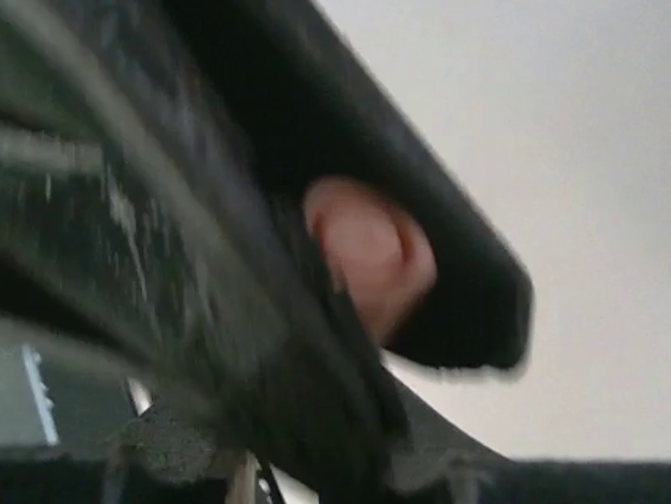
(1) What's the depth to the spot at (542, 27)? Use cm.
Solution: 33.1 centimetres
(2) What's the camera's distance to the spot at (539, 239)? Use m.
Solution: 0.316 metres
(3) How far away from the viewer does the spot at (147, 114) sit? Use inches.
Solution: 2.6 inches
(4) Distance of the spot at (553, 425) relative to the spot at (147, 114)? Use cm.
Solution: 27.4 centimetres
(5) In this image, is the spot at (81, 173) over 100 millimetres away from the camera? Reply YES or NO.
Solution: NO
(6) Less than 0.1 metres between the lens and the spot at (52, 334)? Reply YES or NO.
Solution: YES
